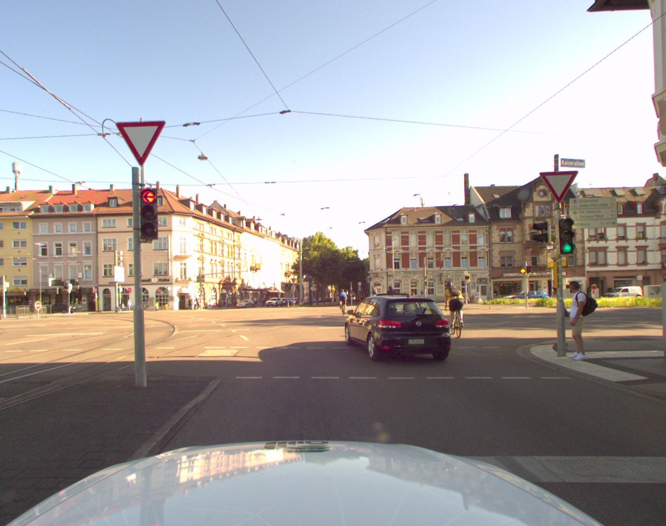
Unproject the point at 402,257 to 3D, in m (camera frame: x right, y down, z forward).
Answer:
(9.94, -0.58, 59.20)

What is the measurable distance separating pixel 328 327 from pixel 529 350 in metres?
8.17

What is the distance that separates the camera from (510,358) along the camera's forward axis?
362 inches

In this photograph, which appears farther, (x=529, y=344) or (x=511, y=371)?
(x=529, y=344)

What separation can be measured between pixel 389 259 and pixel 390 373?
171ft

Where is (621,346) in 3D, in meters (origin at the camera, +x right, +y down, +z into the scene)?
(7.03, 2.08, 10.35)

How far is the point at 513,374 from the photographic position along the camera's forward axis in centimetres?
751

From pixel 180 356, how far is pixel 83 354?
113 inches

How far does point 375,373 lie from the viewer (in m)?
7.39

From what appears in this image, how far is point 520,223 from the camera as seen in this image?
201ft

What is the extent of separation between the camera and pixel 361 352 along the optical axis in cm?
992

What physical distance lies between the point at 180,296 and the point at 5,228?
2763 cm

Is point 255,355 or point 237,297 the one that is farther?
point 237,297

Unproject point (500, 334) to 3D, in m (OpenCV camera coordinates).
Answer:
(5.70, 2.48, 14.06)

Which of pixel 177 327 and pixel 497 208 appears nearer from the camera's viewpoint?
pixel 177 327

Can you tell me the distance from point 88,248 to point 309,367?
59898 mm

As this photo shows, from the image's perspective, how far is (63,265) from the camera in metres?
54.3

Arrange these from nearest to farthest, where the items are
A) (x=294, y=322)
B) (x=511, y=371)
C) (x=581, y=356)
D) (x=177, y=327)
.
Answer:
(x=511, y=371)
(x=581, y=356)
(x=177, y=327)
(x=294, y=322)

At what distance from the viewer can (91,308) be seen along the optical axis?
54.8 meters

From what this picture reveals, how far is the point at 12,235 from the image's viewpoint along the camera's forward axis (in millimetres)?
53977

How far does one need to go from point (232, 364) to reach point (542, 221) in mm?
7911

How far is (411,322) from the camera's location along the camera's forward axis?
8.24 meters

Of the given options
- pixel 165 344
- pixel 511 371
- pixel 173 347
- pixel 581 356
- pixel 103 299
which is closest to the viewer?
pixel 511 371
